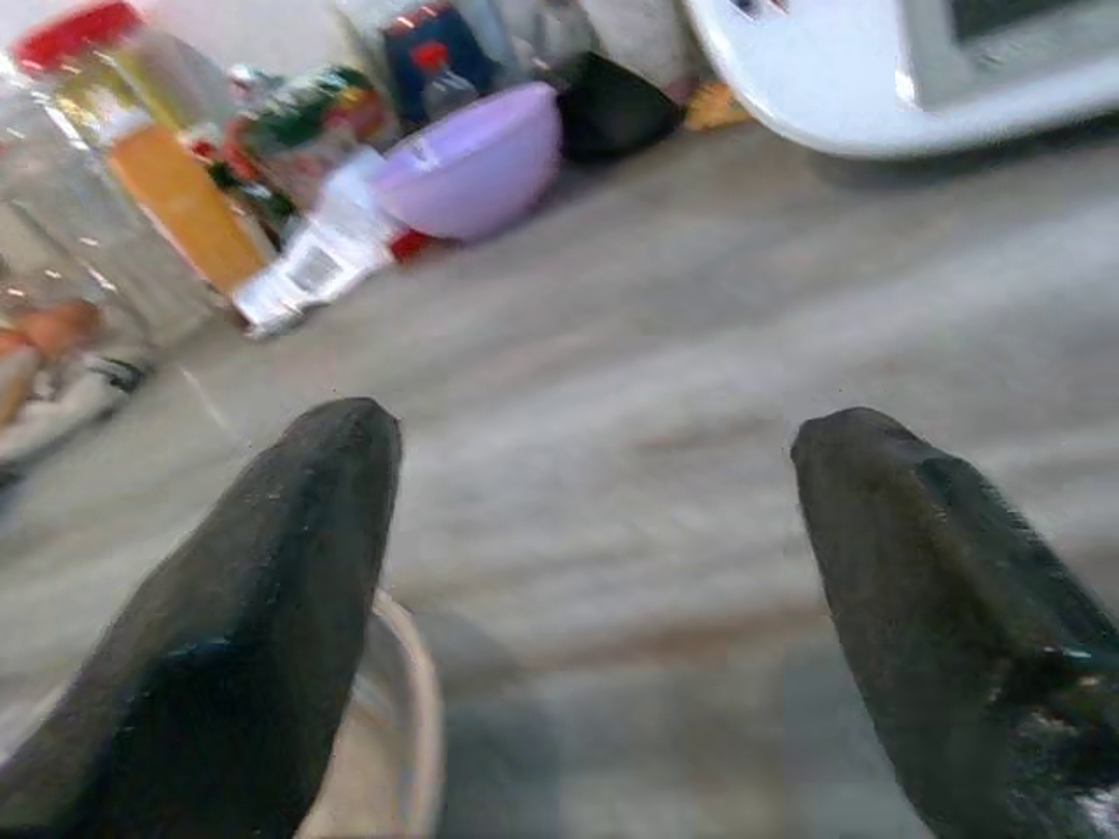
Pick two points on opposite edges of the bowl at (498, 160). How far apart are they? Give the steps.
Real span ≈ 12.2 cm
Edge pixels: (393, 214), (560, 130)
Span in pixels = √((560 − 393)² + (214 − 130)²) = 187 px
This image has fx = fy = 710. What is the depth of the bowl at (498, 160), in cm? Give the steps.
Distance from the camera = focal length × real span ÷ span in pixels = 710 × 12.2 ÷ 187 = 46.3 cm
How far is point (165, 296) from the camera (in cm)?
63.4
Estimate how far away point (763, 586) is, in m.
0.158
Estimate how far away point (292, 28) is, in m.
0.583
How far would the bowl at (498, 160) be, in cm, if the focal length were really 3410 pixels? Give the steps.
Distance from the camera = focal length × real span ÷ span in pixels = 3410 × 12.2 ÷ 187 = 222.5 cm
